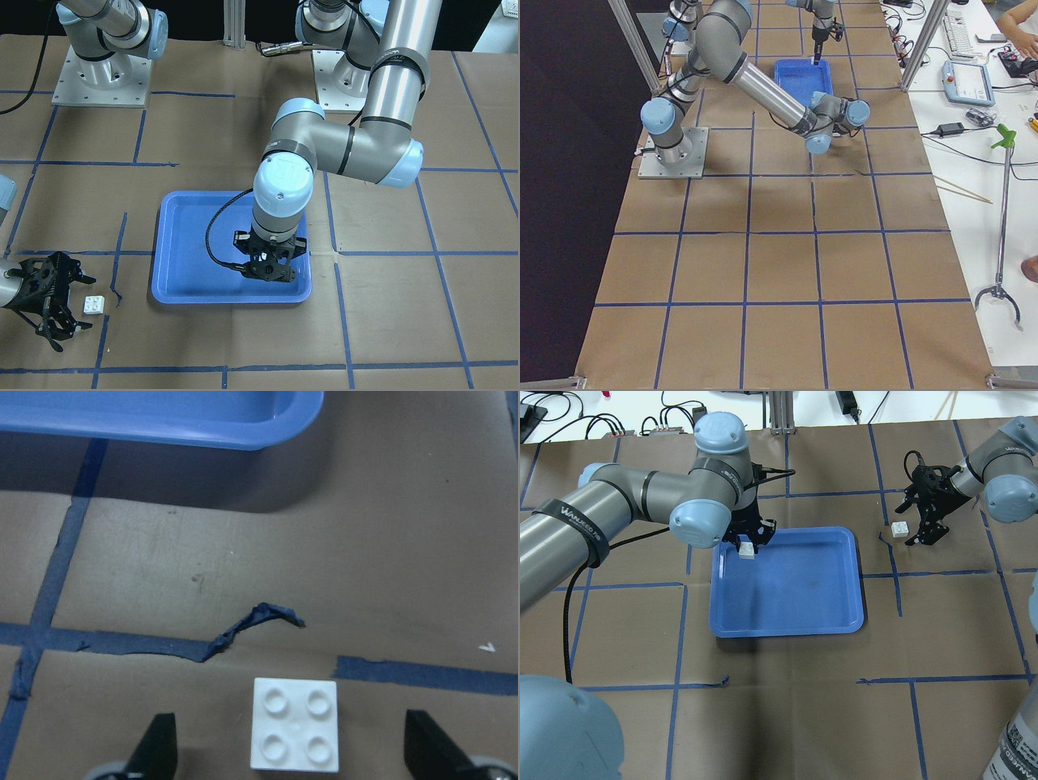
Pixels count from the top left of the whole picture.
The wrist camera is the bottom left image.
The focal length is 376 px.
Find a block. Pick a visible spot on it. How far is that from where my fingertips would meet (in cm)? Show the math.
Where the fingertips would meet: pixel (288, 721), depth ≈ 16.0 cm
Block: pixel (294, 723), depth ≈ 14.0 cm
Ahead = object depth - fingertip depth = 14.0 - 16.0 = -2.0 cm
Right of the fingertips ≈ 0.1 cm
Down from the fingertips ≈ -0.6 cm
Straight-line distance = √(ahead² + right² + down²) = √((-2.0)² + 0.1² + (-0.6)²) = 2.1 cm
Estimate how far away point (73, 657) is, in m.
0.167
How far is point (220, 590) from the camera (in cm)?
17.9
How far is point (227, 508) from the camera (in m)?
0.195
